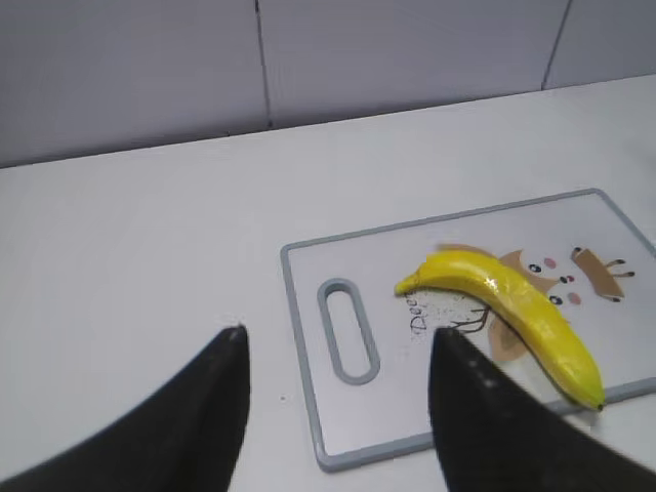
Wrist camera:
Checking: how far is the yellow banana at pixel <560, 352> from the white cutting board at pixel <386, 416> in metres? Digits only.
0.145
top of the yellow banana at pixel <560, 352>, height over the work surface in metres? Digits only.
0.035
